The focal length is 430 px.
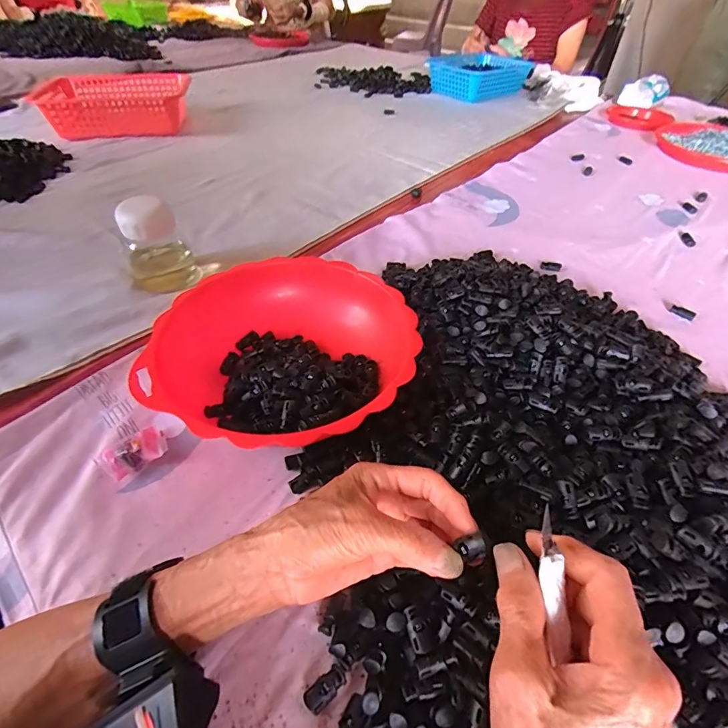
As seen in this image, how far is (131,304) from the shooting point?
20.31 inches

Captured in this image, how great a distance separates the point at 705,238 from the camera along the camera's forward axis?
67.9cm

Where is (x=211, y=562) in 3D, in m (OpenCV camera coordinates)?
(-0.088, 0.115, 0.246)

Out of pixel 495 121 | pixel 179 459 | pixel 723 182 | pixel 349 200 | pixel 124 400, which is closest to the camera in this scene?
pixel 179 459

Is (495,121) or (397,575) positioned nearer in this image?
(397,575)

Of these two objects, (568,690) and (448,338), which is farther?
(448,338)

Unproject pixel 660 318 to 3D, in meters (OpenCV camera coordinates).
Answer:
(0.365, -0.056, 0.524)

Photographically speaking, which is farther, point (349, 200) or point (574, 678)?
point (349, 200)

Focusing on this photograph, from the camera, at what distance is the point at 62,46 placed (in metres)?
1.353

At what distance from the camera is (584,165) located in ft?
2.848

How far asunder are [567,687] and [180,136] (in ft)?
3.482

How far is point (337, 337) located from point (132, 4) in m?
2.114

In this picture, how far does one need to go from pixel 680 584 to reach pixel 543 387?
0.617ft

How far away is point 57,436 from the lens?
1.315ft

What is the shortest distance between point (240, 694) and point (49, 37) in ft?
5.903

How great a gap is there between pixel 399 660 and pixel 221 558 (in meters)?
0.136

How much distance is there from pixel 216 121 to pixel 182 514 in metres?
0.950

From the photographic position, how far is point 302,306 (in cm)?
46.8

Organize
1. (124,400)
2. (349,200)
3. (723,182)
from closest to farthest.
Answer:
(124,400)
(349,200)
(723,182)

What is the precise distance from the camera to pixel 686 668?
0.792ft

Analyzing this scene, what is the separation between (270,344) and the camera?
46.0 centimetres

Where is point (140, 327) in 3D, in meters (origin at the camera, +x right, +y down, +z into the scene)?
(-0.260, -0.042, 0.496)

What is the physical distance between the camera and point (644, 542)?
0.911 feet
